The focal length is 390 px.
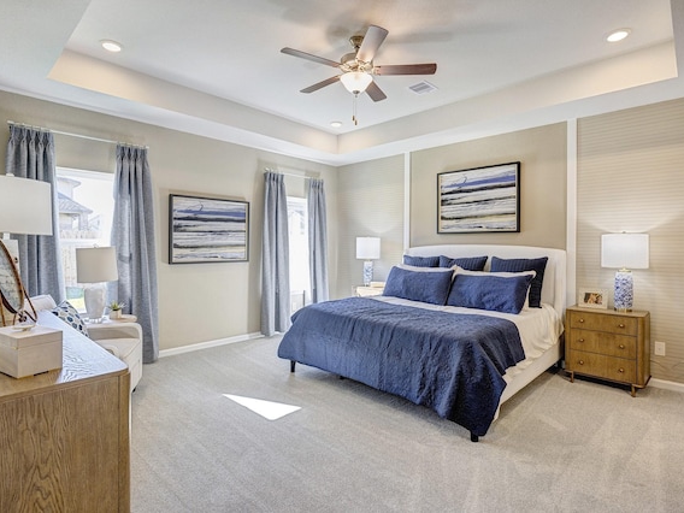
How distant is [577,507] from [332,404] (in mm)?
1711

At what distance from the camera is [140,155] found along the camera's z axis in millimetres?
4030

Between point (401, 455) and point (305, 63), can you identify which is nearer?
point (401, 455)

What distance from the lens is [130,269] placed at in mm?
3981

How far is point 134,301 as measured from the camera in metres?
3.97

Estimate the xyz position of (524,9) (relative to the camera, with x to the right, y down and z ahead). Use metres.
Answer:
(1.19, -1.62, 2.61)

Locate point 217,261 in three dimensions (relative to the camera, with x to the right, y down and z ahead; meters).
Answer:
(-1.53, 0.07, 4.78)

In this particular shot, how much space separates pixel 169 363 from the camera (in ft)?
13.4

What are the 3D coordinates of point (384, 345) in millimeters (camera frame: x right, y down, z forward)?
(331, 692, 3084)

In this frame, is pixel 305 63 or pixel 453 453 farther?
pixel 305 63

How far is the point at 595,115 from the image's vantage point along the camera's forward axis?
3879 mm

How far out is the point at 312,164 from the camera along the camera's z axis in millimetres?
5932

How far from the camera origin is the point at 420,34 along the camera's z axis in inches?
115

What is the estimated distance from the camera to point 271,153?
17.5 ft

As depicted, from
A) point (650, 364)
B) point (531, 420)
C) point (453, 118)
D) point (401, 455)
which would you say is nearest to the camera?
point (401, 455)

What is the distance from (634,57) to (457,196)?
2089 millimetres

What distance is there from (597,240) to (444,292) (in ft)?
5.05

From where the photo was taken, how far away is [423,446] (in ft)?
8.25

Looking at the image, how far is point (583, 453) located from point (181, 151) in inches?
179

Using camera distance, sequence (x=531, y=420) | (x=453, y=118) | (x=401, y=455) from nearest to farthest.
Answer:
(x=401, y=455) < (x=531, y=420) < (x=453, y=118)

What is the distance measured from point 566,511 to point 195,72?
162 inches

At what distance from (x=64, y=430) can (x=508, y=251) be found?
4208 millimetres

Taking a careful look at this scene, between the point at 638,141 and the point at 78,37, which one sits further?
the point at 638,141
